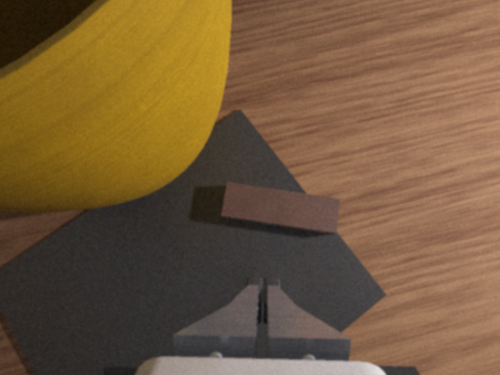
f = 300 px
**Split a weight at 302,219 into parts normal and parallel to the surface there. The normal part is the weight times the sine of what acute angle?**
90 deg

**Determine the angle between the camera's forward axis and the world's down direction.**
13 deg

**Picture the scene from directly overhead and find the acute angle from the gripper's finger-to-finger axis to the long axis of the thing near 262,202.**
7 deg

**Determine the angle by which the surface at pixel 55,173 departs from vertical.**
2 deg

